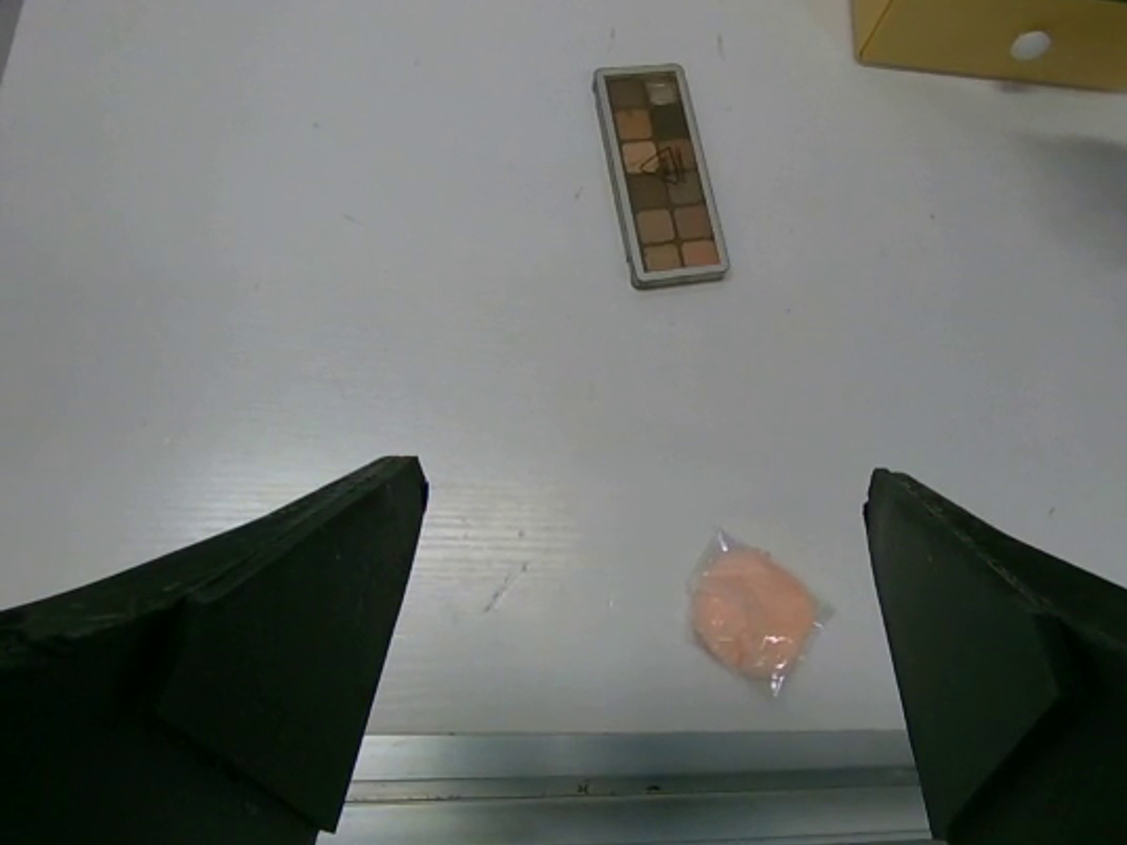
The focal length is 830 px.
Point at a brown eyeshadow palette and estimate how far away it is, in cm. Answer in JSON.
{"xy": [657, 160], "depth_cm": 45.2}
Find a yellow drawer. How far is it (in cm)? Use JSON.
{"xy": [951, 26], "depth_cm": 46.0}
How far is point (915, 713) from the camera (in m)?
0.119
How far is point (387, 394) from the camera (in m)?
0.400
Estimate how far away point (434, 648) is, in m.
0.374
